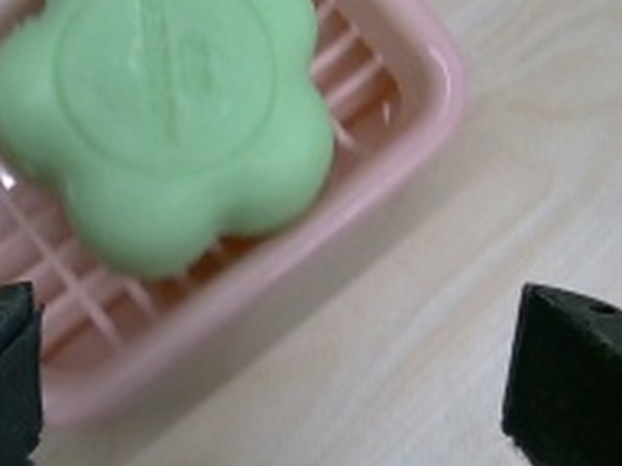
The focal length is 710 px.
**Say the depth of the spot at 302,328. Answer in inches. Format: JSON**
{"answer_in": 7}

**Say the depth of the spot at 186,247. Answer in inches. Format: JSON**
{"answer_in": 5}

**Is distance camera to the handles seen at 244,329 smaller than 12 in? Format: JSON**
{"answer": null}

